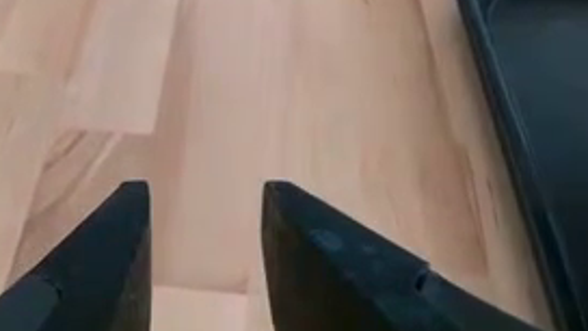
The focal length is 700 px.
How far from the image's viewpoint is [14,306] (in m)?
0.064

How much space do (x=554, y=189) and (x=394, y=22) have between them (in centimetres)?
12.7

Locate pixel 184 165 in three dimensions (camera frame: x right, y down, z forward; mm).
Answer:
(-49, 0, 315)

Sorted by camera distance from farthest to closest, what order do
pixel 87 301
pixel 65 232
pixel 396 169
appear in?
pixel 396 169, pixel 65 232, pixel 87 301

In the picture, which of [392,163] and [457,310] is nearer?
[457,310]

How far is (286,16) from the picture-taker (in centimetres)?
39.9

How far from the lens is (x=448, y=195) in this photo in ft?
1.069

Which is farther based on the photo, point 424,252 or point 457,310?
point 424,252

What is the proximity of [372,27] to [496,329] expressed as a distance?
0.344 meters

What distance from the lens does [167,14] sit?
1.267 feet

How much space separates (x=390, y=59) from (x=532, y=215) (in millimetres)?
119

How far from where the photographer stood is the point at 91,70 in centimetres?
34.8

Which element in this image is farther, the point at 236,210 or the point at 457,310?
the point at 236,210

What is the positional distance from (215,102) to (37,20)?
4.61 inches

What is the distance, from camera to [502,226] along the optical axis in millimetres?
318

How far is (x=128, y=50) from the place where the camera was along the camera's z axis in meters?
0.362

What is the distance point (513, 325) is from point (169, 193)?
243 millimetres

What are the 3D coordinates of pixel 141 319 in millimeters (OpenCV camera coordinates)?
(-19, 19, 88)

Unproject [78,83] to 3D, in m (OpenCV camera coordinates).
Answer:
(-0.108, -0.041, 0.341)

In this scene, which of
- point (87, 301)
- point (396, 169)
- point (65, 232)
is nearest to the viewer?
point (87, 301)

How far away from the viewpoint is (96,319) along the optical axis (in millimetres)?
63

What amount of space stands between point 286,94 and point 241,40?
4.6 centimetres

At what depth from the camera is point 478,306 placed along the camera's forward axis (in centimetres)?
7.5
